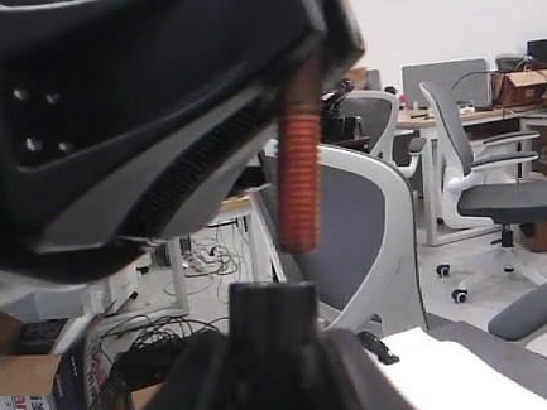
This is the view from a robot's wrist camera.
I'd like the distance from the camera to the black sleeve located at (272, 371). In m, please. 0.11
What's the depth to the spot at pixel (289, 28)? In m, please. 0.11
which one is more distant the spot at pixel (94, 356) or the spot at pixel (392, 376) spot at pixel (94, 356)
Where along the depth axis is the spot at pixel (375, 235), counting from the camera? In m, please. 1.04
What's the camera depth reading for the spot at pixel (62, 401)? In m, please. 1.87
Report the depth value at the spot at pixel (420, 230). In m, please. 3.60
I'd like the distance from the camera to the spot at pixel (479, 153). In m, please. 3.14
